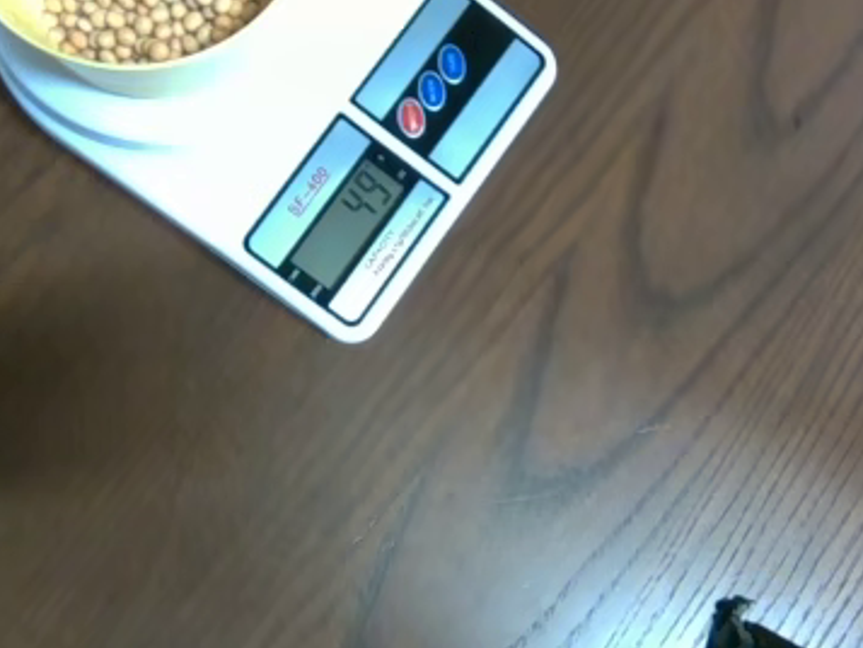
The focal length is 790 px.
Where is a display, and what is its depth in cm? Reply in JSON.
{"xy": [366, 201], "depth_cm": 31.2}
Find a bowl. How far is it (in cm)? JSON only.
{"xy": [6, 1], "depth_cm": 26.1}
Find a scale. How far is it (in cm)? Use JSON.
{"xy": [317, 160], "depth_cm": 31.0}
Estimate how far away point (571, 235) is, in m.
0.333
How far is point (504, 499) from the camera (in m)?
0.318
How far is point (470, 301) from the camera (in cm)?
32.7
